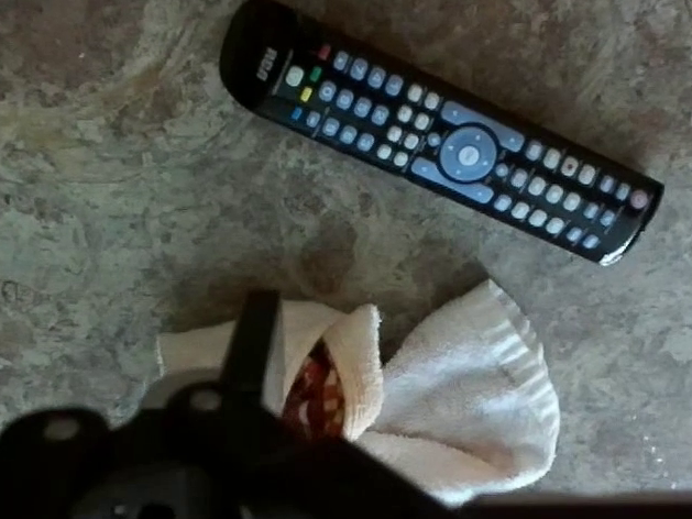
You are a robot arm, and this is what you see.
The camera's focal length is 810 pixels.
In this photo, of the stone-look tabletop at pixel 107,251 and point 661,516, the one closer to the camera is point 661,516.
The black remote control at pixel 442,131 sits 35 centimeters from the camera.
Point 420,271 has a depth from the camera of 41 centimeters.
